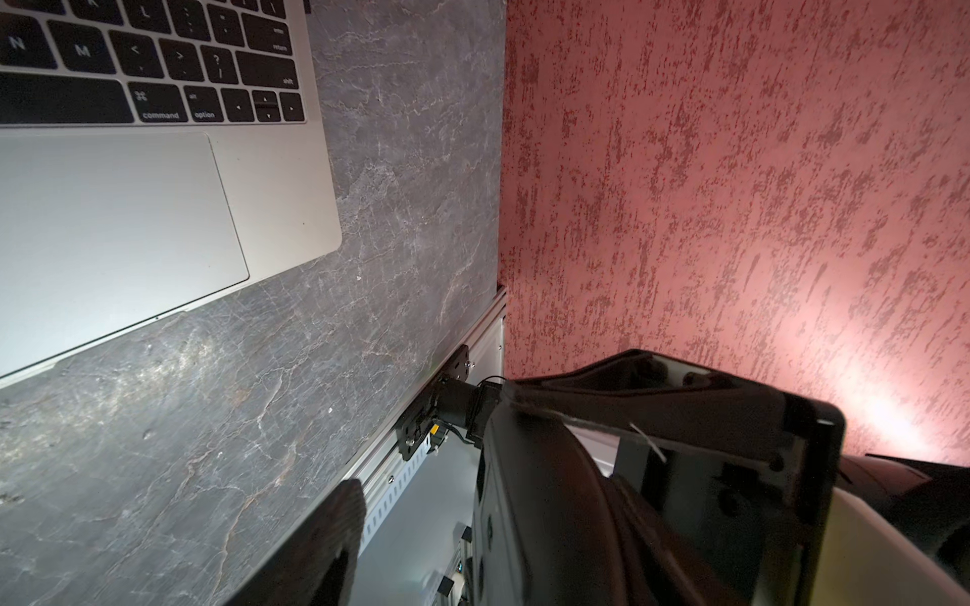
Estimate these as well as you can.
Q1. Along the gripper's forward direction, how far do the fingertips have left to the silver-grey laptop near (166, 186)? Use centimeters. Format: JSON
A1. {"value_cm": 12.6}

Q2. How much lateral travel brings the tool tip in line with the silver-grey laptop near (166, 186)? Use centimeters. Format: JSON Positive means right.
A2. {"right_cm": -16.8}

